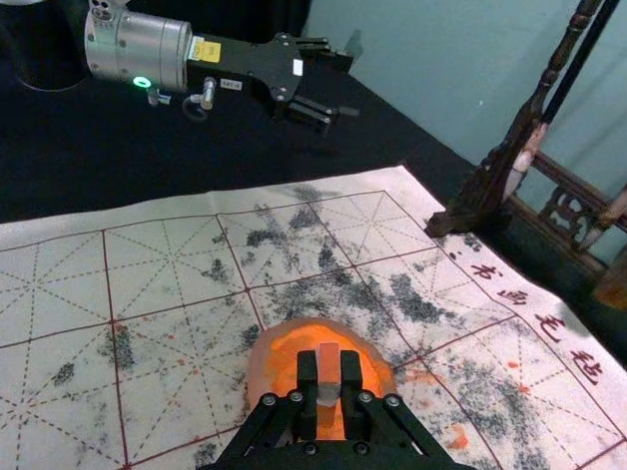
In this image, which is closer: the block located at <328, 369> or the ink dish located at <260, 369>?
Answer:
the block
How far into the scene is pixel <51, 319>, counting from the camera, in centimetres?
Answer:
26.6 cm
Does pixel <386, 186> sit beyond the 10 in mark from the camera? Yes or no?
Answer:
yes
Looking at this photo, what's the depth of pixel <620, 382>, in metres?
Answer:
0.288 m
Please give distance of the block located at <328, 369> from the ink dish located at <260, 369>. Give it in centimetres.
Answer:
11.0 cm
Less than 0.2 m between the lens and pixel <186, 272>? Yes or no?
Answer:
no
